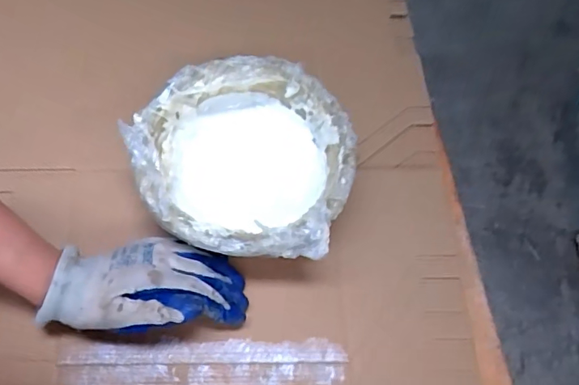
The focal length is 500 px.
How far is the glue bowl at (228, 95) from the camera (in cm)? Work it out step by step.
Opposite edges: (120, 135), (355, 135)
Physical size ≈ 21.9 cm
Size in the image = 355 - 120 = 235 px
Distance = focal length × physical size / size in the image = 500 × 21.9 / 235 = 46.6 cm
